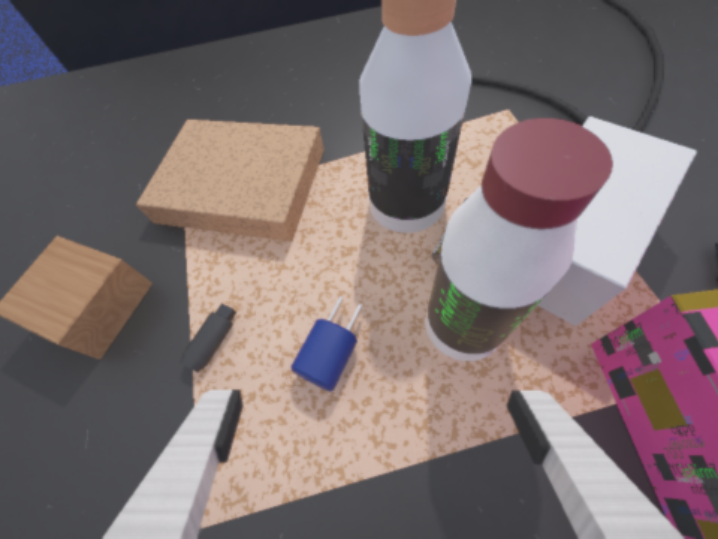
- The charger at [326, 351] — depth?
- approx. 7.6 inches
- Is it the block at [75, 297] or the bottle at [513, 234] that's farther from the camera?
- the block
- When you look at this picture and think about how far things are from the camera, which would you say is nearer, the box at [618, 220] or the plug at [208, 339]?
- the box
